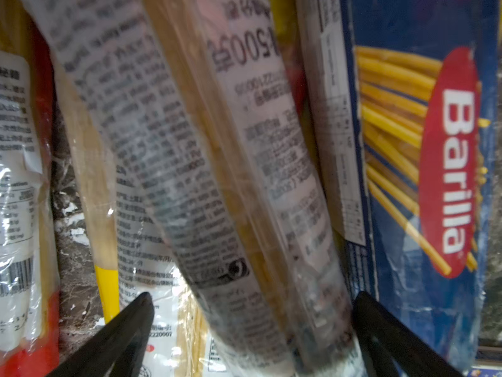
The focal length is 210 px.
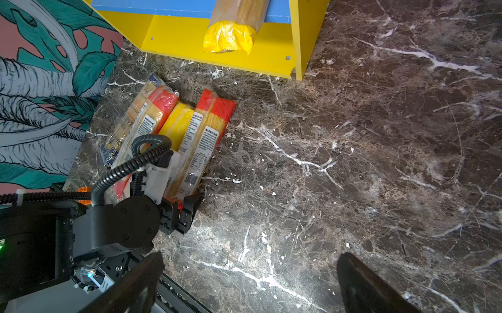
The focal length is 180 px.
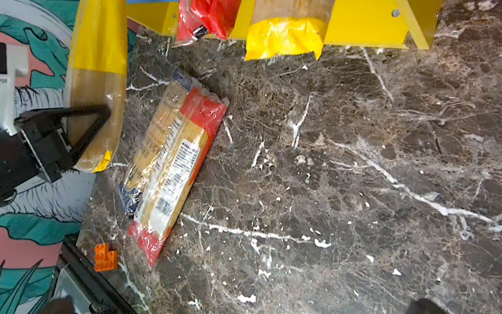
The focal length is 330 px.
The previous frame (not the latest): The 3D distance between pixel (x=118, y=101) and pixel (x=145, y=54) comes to 162 millimetres.
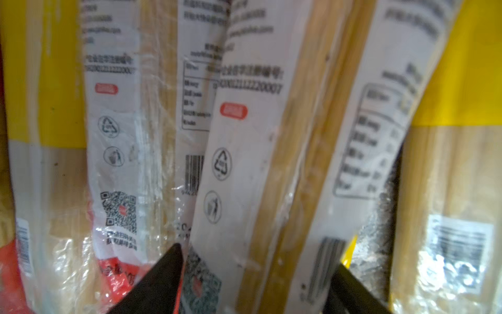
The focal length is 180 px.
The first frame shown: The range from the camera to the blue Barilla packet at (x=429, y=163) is 75 millimetres.
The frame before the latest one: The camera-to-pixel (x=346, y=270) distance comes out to 401 millimetres.
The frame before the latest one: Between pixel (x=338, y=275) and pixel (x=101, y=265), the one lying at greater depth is pixel (x=101, y=265).
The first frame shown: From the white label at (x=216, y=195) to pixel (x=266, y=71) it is 38 millimetres.
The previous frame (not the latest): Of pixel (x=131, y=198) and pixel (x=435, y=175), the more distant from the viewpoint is pixel (x=131, y=198).
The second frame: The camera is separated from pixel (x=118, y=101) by 548 millimetres.
